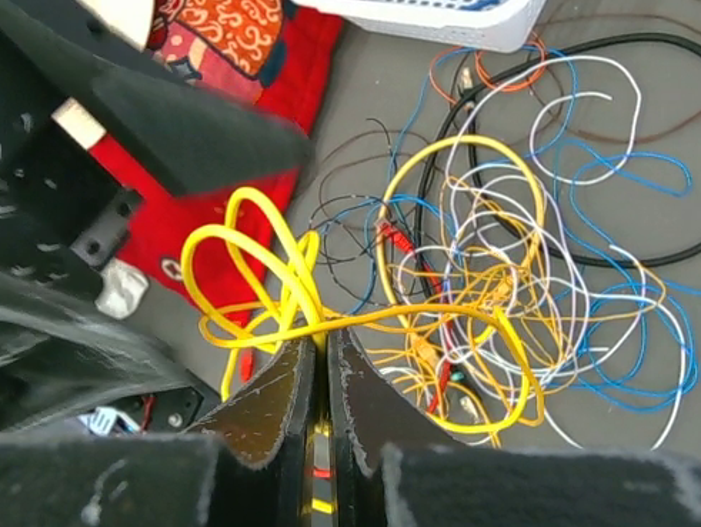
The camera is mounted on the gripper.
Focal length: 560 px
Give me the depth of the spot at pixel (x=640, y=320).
It's about 43 cm away.

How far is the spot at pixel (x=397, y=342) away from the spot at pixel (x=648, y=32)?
Estimated: 35 cm.

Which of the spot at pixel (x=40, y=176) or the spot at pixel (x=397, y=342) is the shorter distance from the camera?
Closer: the spot at pixel (x=40, y=176)

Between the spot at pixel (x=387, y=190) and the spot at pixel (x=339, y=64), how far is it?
Close to 18 cm.

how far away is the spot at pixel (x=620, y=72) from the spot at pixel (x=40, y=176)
They're about 47 cm apart.

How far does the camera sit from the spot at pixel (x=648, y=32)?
Around 48 cm.

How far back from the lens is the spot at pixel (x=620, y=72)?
I'd say 48 cm.

